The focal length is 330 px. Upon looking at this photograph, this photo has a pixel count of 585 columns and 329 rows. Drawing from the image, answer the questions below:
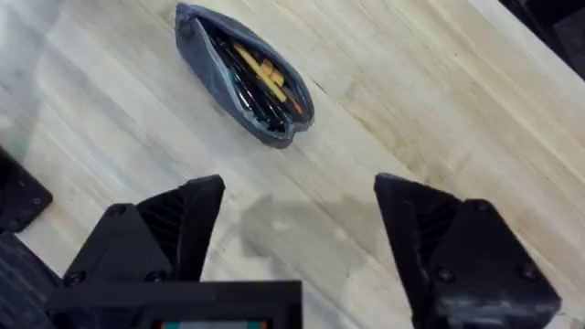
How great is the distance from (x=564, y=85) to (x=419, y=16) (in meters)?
0.264

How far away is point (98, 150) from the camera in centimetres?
47.7

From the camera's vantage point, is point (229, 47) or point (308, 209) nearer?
point (229, 47)

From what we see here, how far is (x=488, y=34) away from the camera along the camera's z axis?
1.778ft

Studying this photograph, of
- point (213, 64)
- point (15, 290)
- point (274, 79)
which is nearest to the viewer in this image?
point (213, 64)

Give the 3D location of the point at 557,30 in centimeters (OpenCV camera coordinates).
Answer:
(110.3, -54.9, 141.3)

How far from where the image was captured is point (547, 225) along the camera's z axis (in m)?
0.520

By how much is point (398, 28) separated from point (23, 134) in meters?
0.578

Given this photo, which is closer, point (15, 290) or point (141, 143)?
point (141, 143)

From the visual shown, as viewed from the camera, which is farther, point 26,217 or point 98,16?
point 98,16

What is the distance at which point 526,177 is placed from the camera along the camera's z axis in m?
0.524

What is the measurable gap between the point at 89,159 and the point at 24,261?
109.6 cm

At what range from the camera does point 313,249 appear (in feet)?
1.603

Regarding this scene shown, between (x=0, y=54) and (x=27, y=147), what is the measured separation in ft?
0.465

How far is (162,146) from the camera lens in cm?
48.5

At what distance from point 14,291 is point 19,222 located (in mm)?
1086

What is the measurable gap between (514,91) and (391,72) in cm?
20.3

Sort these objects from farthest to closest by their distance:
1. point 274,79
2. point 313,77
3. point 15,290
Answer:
point 15,290 → point 313,77 → point 274,79

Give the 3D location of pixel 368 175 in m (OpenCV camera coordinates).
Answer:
(0.109, 0.023, 0.505)

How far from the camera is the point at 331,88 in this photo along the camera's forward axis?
512 mm

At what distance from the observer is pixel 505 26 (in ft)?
1.790

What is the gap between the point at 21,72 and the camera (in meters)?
0.478

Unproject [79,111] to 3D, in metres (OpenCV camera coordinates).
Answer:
(-0.313, -0.069, 0.480)
